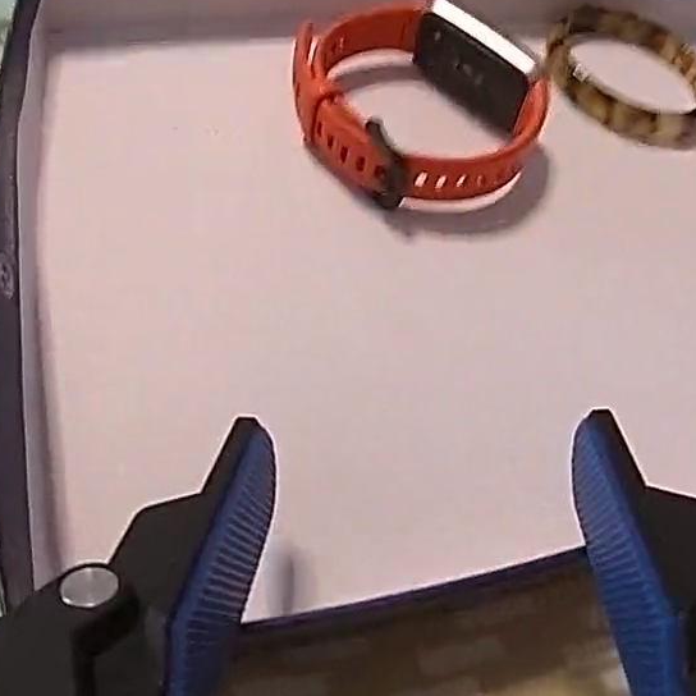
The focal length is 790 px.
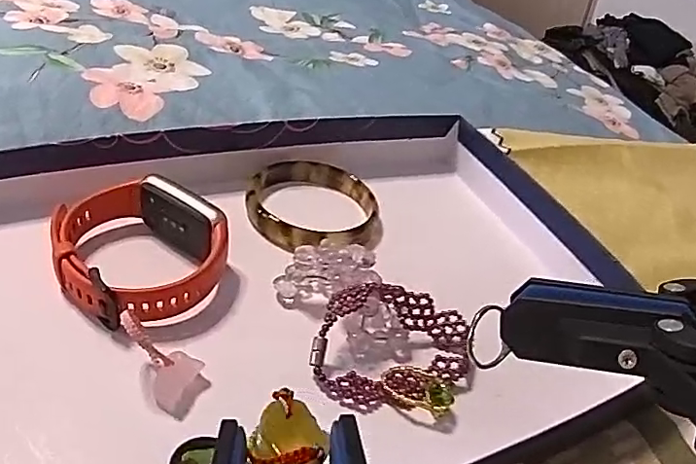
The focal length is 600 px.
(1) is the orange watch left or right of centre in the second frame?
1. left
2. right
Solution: 1
